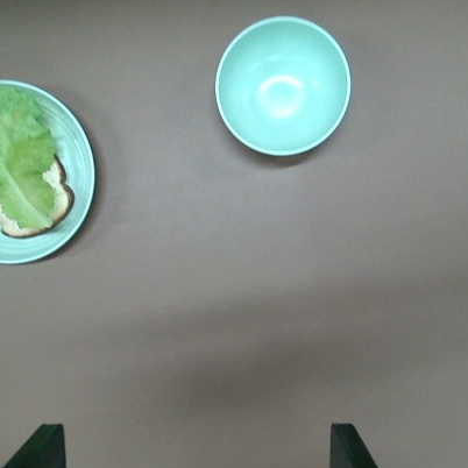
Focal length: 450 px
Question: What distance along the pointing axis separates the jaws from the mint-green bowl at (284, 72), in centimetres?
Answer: 34.0 cm.

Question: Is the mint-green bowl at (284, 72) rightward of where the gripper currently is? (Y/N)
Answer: Y.

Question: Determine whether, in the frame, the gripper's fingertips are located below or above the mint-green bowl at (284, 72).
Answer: Below.

